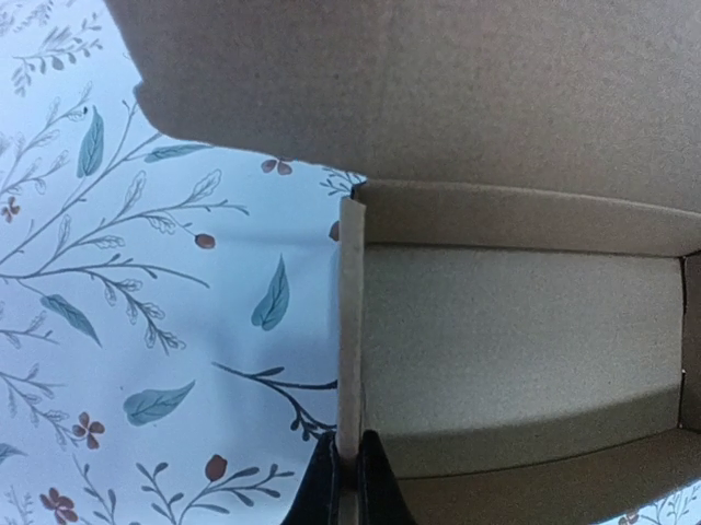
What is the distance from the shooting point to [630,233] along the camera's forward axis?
0.130m

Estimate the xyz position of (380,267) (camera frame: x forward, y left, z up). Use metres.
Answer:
(0.131, -0.012, -0.004)

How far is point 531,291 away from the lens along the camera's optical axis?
131 millimetres

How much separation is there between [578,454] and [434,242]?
108 millimetres

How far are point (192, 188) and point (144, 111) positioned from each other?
0.046 meters

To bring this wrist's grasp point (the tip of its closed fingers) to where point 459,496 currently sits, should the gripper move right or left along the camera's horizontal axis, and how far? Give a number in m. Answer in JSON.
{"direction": "right", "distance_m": 0.040}

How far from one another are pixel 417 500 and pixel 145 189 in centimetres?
15.5

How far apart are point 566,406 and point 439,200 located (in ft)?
0.318

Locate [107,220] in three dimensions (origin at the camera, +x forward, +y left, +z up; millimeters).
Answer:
(127, 95, 15)

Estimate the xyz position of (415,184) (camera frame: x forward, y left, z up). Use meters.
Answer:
(0.125, -0.024, 0.025)

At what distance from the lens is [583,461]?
0.380 feet

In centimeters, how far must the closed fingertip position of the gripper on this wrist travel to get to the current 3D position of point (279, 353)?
4.6

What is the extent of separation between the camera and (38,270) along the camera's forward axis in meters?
0.119

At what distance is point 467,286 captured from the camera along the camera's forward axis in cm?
13.0

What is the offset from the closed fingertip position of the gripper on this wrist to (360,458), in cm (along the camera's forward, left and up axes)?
(-1.5, -0.3, 0.6)

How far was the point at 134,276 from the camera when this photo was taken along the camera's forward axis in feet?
0.411

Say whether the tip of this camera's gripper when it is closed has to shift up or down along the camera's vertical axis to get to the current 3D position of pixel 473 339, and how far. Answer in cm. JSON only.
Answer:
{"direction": "up", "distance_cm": 2.3}

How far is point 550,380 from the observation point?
125 millimetres

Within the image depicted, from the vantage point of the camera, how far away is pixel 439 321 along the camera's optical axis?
127mm

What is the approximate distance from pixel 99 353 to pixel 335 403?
0.093 meters

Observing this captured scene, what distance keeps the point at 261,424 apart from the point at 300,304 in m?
0.047

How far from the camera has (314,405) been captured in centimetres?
12.6
